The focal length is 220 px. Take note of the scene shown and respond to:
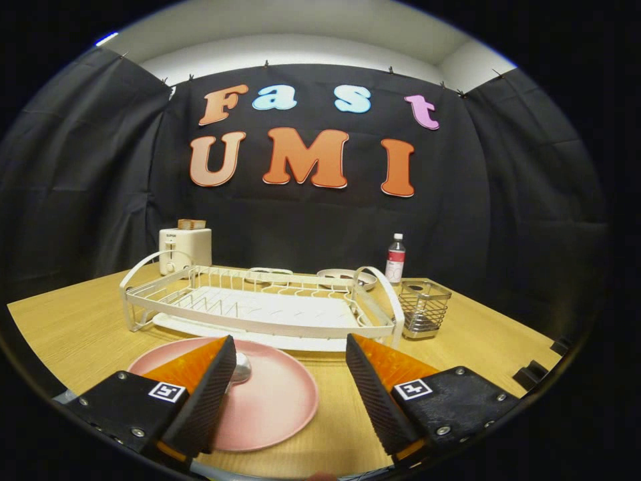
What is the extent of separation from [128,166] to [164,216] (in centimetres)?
35.6

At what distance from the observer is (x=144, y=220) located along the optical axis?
2.593 feet

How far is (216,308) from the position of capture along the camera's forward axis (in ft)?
1.183

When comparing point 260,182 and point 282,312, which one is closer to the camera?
point 282,312

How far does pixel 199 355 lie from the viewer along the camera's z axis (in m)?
0.101

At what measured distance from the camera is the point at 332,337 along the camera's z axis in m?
0.234

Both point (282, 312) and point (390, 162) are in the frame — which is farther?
point (390, 162)

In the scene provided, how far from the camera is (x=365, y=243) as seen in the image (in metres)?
0.858

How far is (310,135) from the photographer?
842 millimetres

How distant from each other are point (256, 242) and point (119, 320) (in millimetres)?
648

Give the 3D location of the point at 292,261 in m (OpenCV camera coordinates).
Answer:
(-0.109, 0.096, 0.861)

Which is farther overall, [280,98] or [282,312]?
[280,98]

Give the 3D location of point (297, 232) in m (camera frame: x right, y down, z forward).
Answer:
(-0.090, -0.035, 0.856)

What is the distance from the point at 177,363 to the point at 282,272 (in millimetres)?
653

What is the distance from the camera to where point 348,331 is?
0.234 meters

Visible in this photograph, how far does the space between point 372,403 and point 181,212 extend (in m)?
1.050

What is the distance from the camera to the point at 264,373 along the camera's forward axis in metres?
0.191
